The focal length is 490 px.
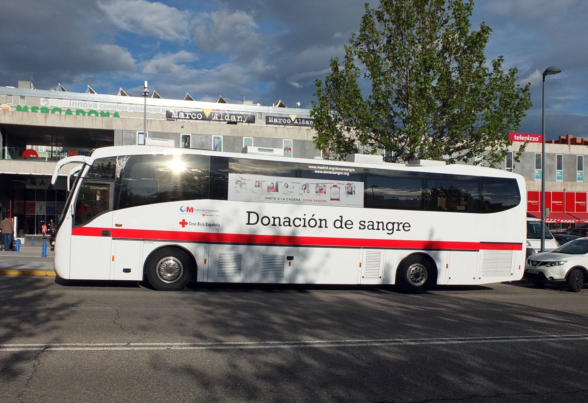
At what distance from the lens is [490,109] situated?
1903cm

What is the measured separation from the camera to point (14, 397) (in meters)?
4.36

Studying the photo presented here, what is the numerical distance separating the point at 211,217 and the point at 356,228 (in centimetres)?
371

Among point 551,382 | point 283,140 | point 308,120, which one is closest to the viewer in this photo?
point 551,382

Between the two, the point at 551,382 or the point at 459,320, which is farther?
the point at 459,320

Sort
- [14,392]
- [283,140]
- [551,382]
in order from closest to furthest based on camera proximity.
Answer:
[14,392] < [551,382] < [283,140]

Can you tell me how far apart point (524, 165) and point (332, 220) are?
37.4 m

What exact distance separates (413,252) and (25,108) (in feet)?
116

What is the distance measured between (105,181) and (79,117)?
2393cm

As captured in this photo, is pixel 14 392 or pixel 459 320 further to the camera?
pixel 459 320

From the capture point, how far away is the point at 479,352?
652cm

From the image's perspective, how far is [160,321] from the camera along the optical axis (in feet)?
25.3

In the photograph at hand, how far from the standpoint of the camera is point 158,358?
5656 mm

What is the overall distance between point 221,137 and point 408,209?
80.8 feet

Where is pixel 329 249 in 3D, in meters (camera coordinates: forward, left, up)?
(12.36, -0.92, -1.21)

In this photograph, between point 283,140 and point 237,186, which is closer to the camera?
point 237,186

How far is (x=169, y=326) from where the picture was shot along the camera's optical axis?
7379mm

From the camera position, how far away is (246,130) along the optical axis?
35781 mm

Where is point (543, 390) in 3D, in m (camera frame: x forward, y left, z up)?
(5.12, -2.62, -1.99)

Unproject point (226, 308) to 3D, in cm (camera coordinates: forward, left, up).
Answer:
(924, 129, -203)

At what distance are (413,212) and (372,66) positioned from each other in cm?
845

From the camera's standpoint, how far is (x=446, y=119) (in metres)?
19.2

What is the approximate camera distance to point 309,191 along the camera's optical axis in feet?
40.5
